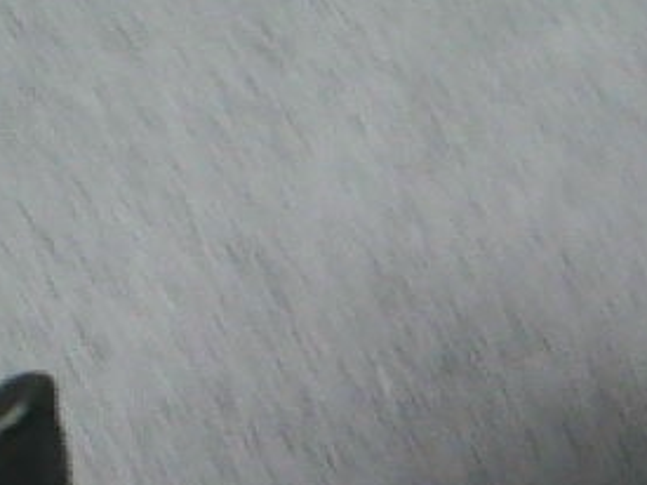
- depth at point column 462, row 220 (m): 0.398
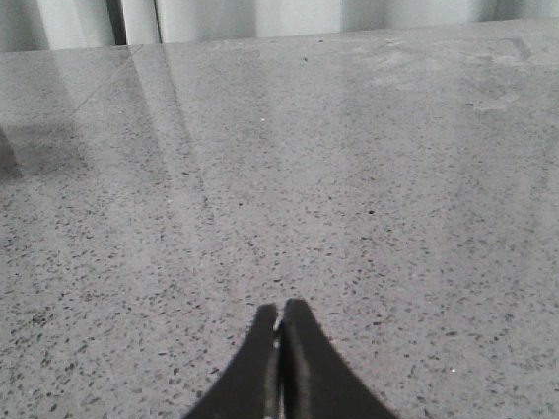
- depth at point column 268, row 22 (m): 0.614
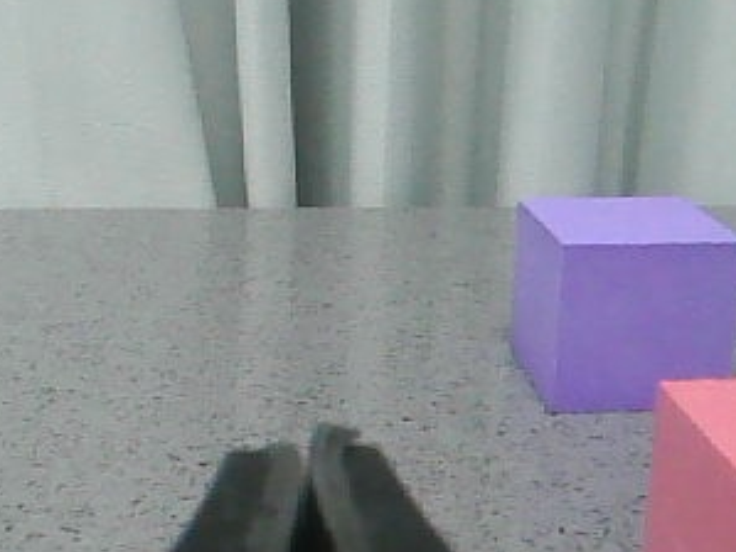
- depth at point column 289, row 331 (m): 0.483
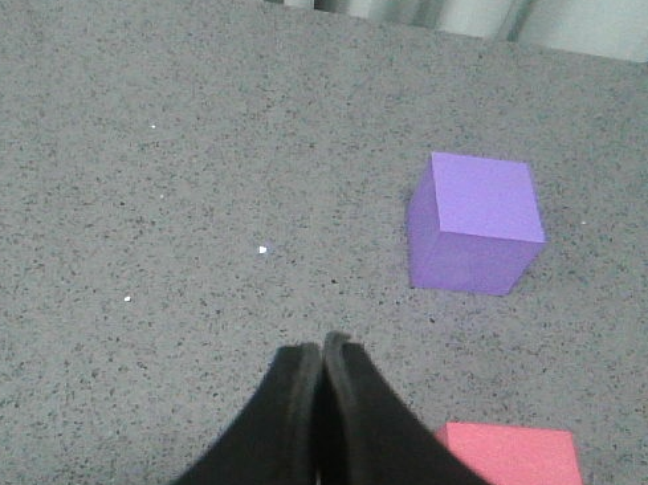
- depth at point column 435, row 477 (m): 0.072
